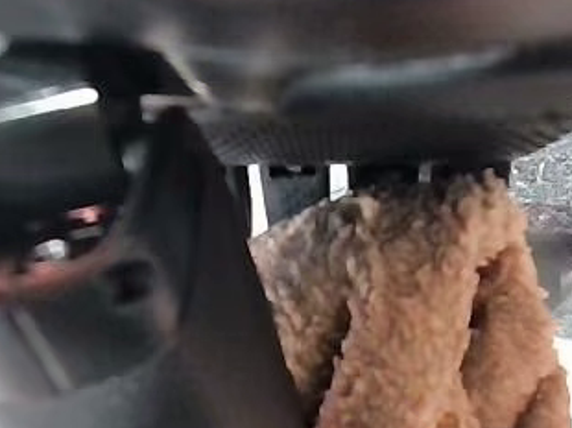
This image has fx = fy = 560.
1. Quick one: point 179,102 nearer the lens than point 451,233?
yes
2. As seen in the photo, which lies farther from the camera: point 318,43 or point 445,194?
point 445,194
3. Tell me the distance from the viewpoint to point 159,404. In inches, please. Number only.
2.5
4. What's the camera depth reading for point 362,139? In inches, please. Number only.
3.1
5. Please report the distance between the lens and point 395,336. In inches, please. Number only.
3.5
